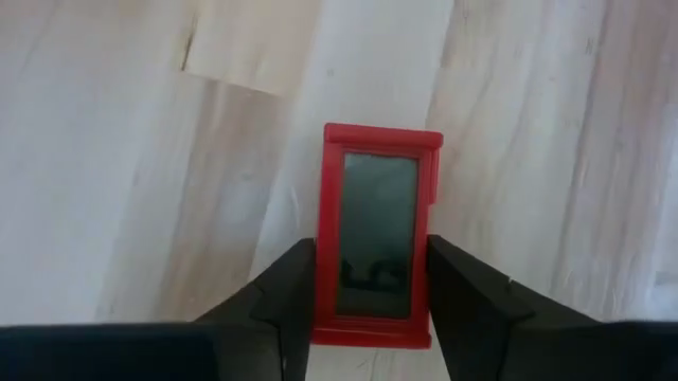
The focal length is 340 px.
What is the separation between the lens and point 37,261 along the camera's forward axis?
9.8 cm

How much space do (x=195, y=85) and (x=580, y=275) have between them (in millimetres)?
137

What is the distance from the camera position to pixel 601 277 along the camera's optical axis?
0.113 metres

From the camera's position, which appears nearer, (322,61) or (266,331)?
(266,331)

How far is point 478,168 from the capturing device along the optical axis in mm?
110

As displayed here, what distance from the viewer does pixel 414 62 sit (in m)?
0.109

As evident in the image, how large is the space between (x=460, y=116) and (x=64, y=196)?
0.402 ft

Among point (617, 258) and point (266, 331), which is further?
point (617, 258)

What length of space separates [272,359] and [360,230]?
0.047 m

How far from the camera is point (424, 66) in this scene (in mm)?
110

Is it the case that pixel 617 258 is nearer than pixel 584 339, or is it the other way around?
pixel 584 339

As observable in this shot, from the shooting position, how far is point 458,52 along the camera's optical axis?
0.111m

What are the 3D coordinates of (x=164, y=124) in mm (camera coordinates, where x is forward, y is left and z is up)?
(102, 53, 21)

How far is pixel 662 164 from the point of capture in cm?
11.6

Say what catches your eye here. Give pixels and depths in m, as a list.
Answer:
- red block (377, 233): 0.096 m

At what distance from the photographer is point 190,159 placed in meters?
0.102

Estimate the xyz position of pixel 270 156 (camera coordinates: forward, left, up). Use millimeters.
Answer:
(104, 22, 11)

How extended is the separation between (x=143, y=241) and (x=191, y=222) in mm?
15
